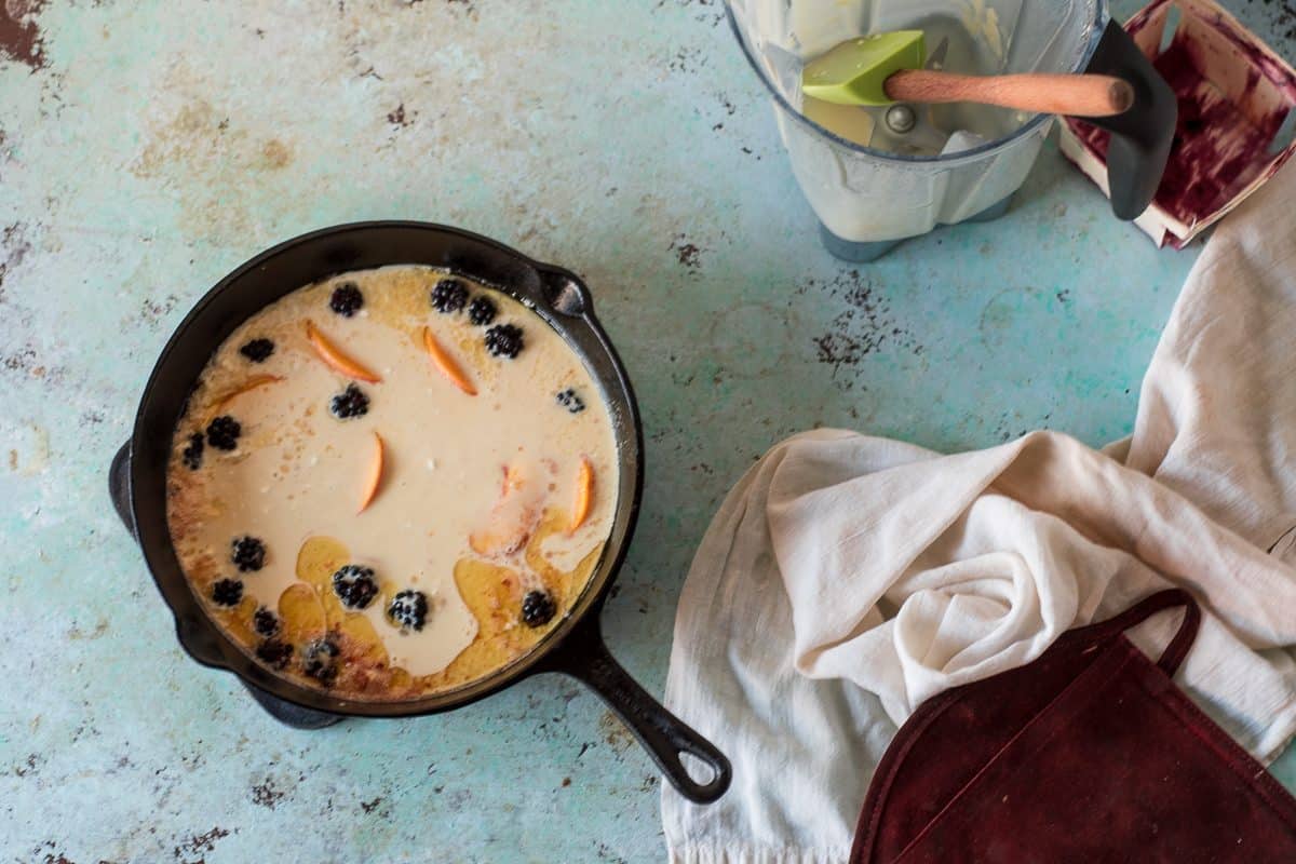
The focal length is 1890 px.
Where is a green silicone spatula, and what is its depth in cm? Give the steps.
Position in the image: (918, 84)
Edges: (806, 66), (1133, 99)
Size in pixels = √((1133 − 806)² + (99 − 66)²) = 329 px
Real size ≈ 19.1 cm
Depth = focal length × real size / size in pixels = 1890 × 19.1 / 329 = 109.7 cm
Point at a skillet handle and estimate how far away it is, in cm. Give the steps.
Position in the image: (642, 714)
Edges: (566, 638), (721, 794)
Size in pixels = √((721 − 566)² + (794 − 638)²) = 220 px
Real size ≈ 12.6 cm
Depth = focal length × real size / size in pixels = 1890 × 12.6 / 220 = 108.2 cm
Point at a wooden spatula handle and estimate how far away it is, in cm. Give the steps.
Position in the image: (1016, 92)
Edges: (883, 84), (1133, 97)
Size in pixels = √((1133 − 883)² + (97 − 84)²) = 250 px
Real size ≈ 13.4 cm
Depth = focal length × real size / size in pixels = 1890 × 13.4 / 250 = 101.3 cm
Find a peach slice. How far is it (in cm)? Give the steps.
Position in the image: (505, 520)
Edges: (491, 554), (521, 473)
Size in pixels = √((521 − 491)² + (554 − 473)²) = 86 px
Real size ≈ 5.3 cm
Depth = focal length × real size / size in pixels = 1890 × 5.3 / 86 = 116.5 cm
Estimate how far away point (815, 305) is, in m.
1.210
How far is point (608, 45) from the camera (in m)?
1.242
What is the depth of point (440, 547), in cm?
115.9
